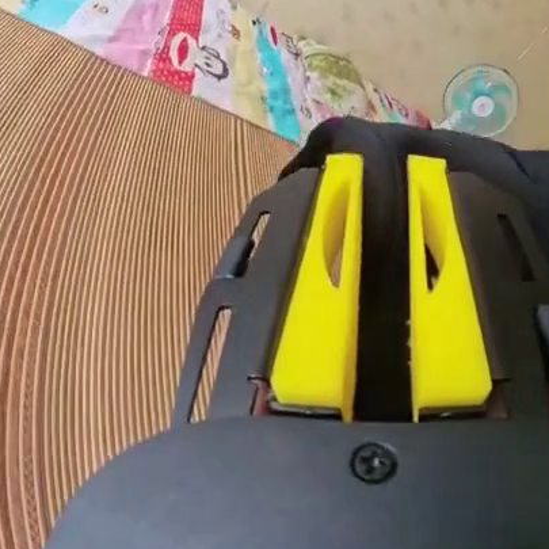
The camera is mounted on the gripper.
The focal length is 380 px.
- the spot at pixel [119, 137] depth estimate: 24 inches
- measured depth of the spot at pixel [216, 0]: 44 inches
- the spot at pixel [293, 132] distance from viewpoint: 36 inches
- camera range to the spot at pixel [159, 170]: 24 inches
